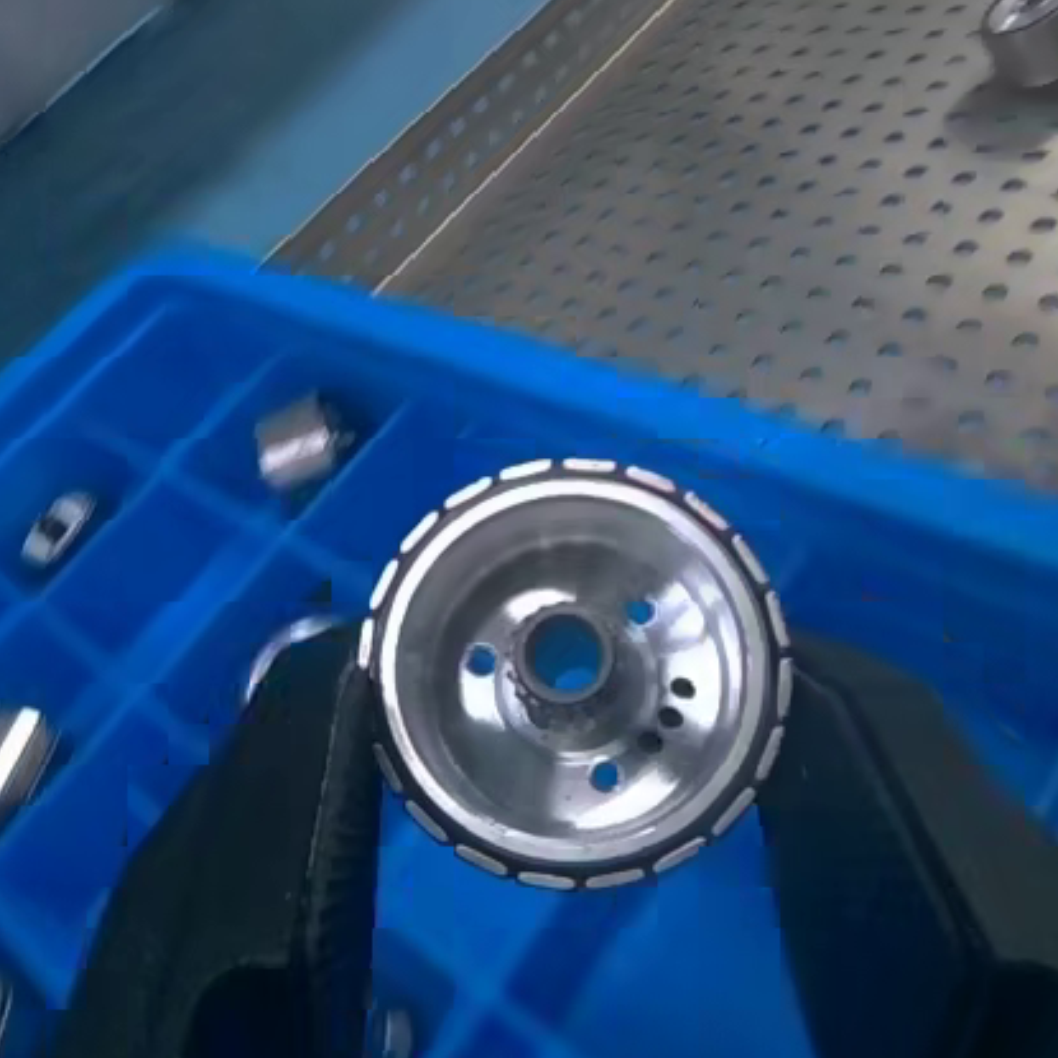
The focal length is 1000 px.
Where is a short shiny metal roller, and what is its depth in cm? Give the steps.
Pixel: (518, 758)
Edge pixels: (543, 461), (614, 884)
Span in pixels = sqrt((614 - 543)**2 + (884 - 461)**2) = 429 px
Actual span ~ 4.0 cm
Depth = focal length * actual span / span in pixels = 1000 * 4.0 / 429 = 9.3 cm
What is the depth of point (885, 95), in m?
0.35
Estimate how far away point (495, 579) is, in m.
0.10
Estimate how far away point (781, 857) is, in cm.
9.2
